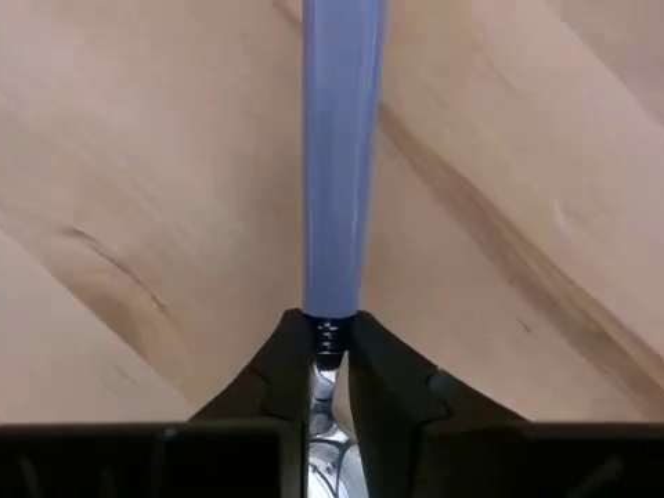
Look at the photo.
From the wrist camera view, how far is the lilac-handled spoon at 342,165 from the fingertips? 3.9 centimeters
